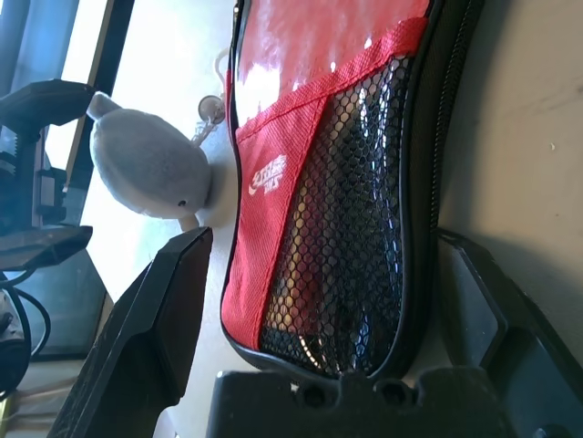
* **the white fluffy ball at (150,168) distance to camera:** 9.3 in
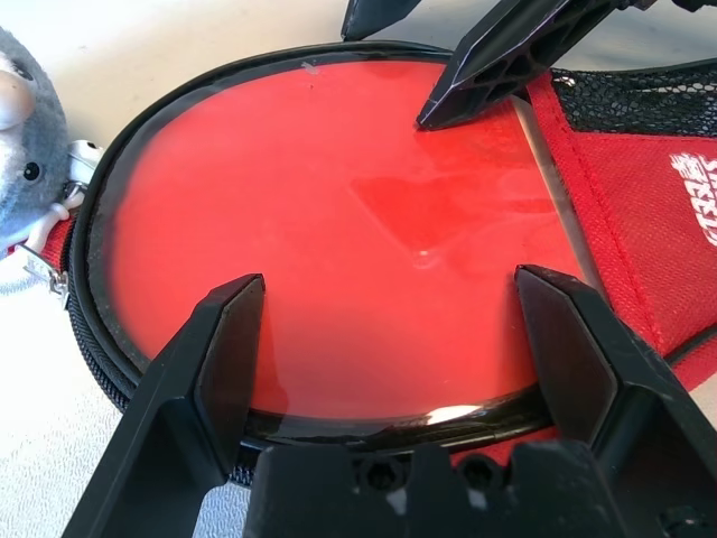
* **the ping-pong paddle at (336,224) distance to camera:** 5.8 in
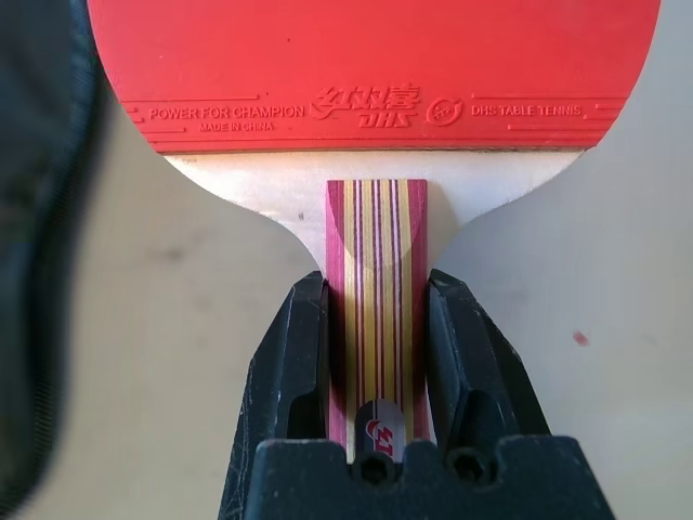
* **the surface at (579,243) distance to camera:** 7.0 in
